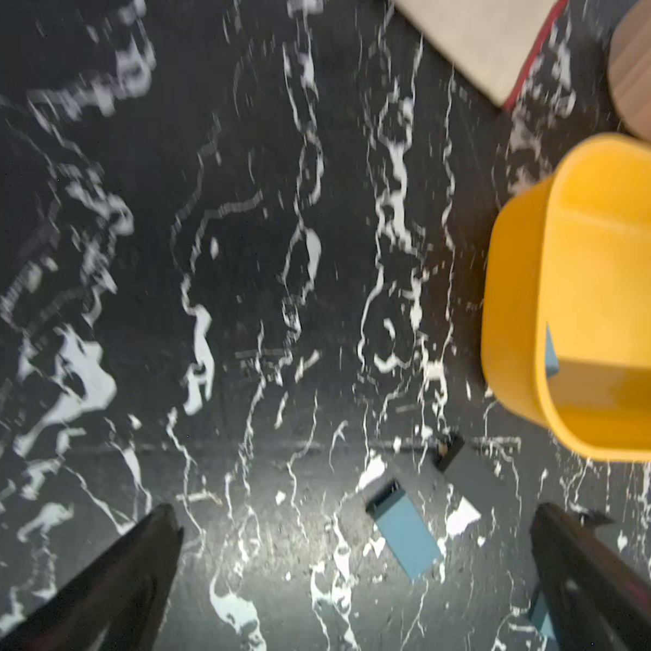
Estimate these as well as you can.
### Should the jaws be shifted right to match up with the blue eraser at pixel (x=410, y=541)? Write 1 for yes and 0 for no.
1

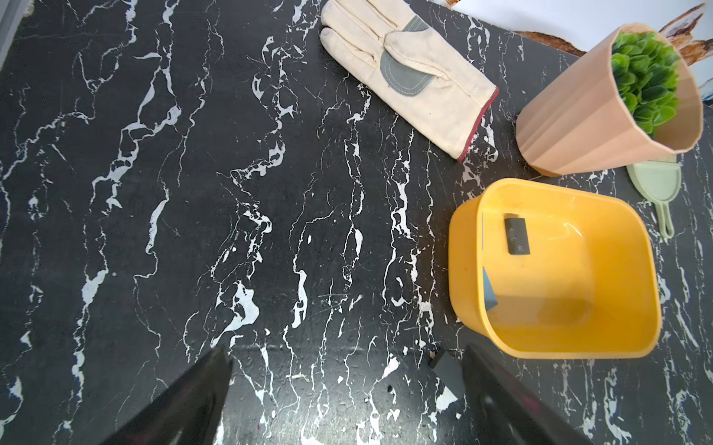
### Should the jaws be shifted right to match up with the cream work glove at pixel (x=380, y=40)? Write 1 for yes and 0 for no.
1

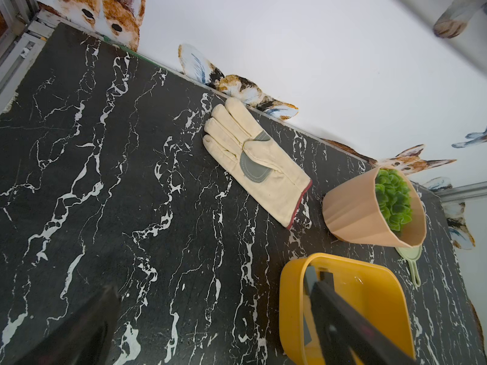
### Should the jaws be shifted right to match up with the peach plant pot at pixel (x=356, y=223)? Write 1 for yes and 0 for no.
1

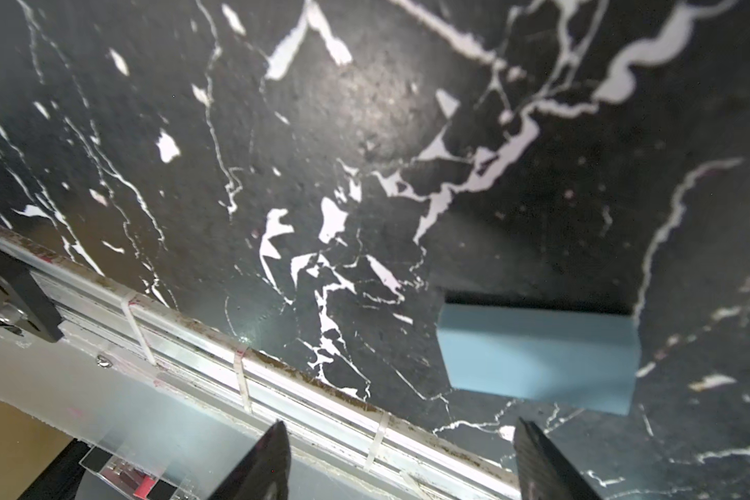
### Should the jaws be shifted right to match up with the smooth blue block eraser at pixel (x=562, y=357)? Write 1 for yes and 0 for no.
1

